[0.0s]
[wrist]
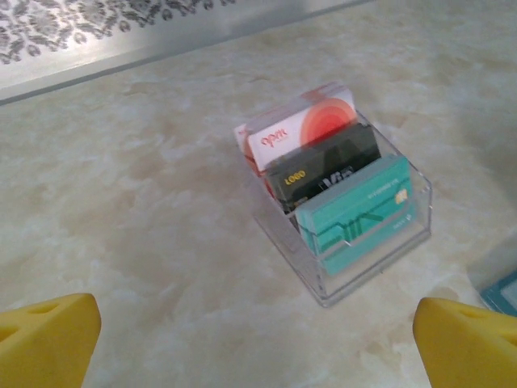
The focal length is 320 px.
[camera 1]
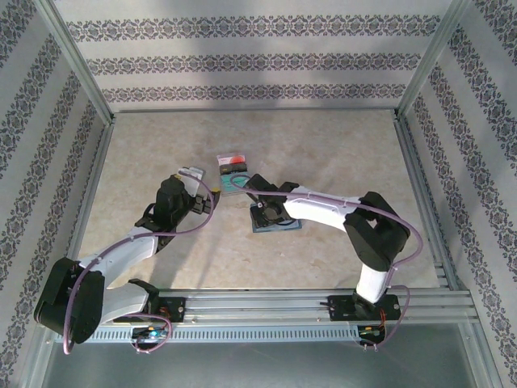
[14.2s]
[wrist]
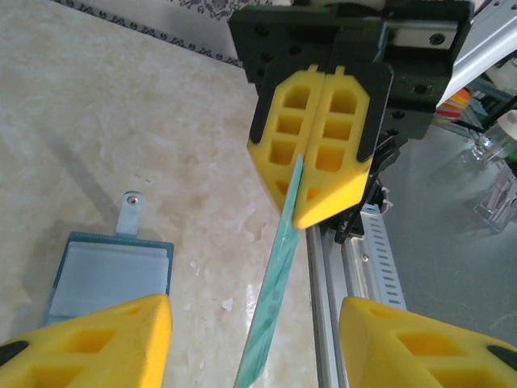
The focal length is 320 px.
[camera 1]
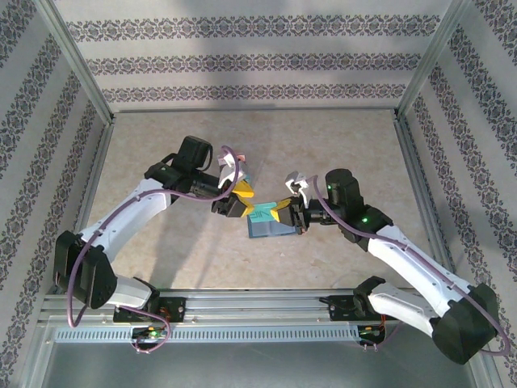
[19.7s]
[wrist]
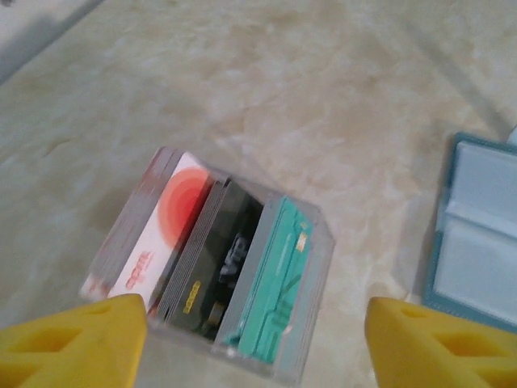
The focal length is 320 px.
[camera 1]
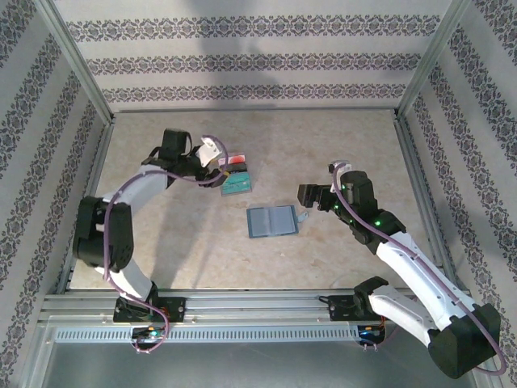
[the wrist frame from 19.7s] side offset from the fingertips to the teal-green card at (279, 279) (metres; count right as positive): 0.014
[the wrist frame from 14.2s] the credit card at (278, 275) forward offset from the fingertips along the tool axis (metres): 0.029
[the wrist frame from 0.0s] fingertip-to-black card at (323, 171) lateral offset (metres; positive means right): 0.048
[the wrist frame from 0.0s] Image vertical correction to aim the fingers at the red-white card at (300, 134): up
